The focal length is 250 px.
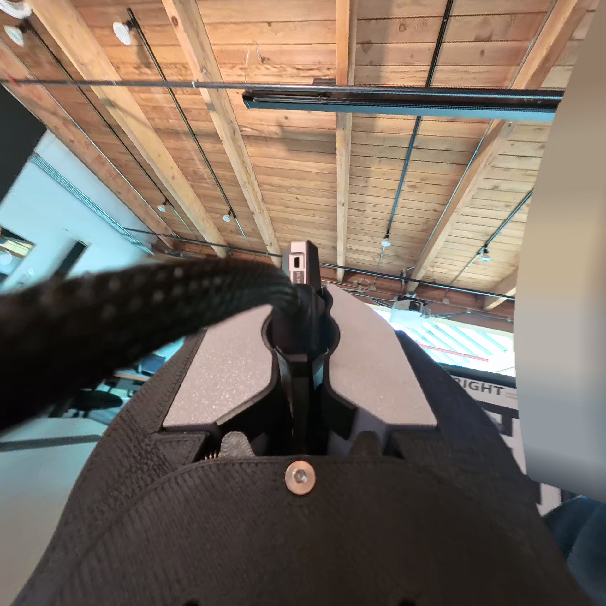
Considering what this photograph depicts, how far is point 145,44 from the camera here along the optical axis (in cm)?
227.7

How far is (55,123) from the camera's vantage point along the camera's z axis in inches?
127.20

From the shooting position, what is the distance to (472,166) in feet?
7.773

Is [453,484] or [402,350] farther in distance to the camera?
[402,350]

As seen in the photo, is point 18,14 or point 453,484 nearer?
point 453,484

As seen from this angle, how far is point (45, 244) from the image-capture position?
3.928 meters

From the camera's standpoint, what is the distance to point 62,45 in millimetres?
2225

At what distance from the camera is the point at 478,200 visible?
278.1cm

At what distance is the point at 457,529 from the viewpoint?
0.043 m

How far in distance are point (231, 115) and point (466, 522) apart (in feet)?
11.005

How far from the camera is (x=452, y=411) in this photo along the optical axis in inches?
2.57

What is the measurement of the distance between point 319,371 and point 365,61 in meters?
2.726

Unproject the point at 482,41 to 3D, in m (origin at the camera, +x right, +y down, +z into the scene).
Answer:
(1.213, -1.765, 1.716)

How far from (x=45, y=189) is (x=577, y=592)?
5654 millimetres

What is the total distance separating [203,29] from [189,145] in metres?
1.349

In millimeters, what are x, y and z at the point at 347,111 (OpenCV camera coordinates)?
(341, -1478, 1967)

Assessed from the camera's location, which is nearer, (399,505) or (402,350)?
(399,505)

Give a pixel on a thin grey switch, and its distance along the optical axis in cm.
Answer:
[297, 265], 11.6 cm

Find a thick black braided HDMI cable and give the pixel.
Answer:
(137, 314)
